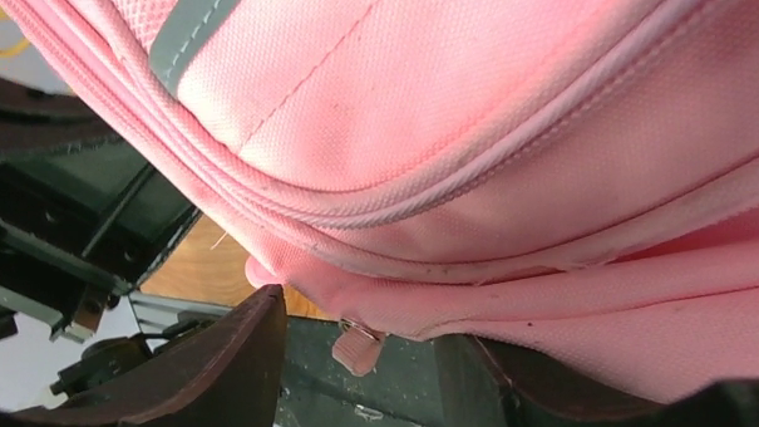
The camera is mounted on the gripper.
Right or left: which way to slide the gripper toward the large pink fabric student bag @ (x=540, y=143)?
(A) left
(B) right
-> B
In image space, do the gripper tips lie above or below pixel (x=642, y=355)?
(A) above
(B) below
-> A
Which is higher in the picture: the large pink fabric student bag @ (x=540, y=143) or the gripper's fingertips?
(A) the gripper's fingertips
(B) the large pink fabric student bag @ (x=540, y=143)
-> B
